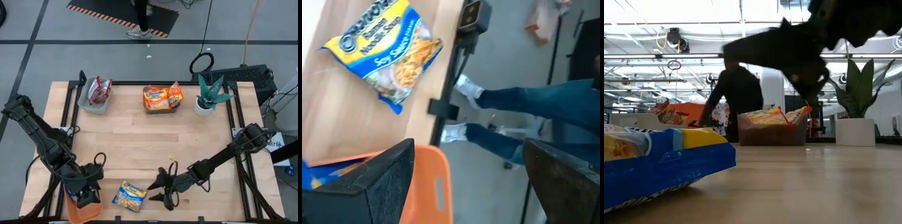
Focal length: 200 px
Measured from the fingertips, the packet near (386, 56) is 18.9 cm away.
